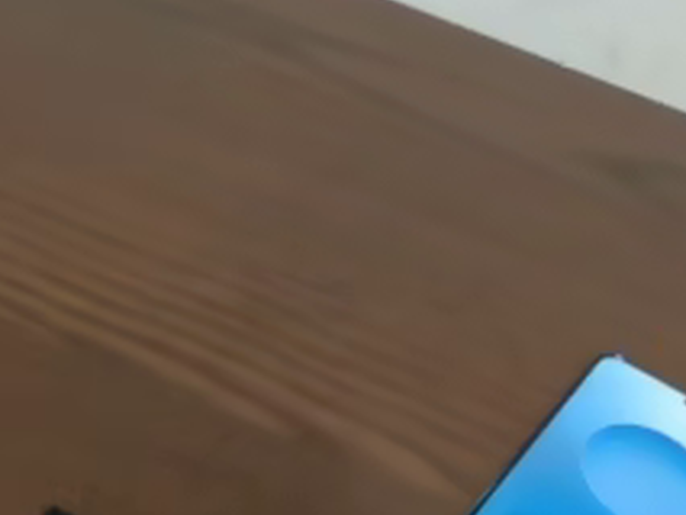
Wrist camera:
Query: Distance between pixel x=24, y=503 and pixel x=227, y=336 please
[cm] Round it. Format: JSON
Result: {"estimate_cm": 9}
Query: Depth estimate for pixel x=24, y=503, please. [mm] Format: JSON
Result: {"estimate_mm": 299}
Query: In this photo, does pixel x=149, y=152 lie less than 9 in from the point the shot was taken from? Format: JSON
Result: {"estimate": false}
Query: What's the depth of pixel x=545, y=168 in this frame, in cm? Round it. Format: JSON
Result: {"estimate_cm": 50}
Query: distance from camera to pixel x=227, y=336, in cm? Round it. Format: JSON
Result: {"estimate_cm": 37}
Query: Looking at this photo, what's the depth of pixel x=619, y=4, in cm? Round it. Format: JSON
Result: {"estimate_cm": 57}
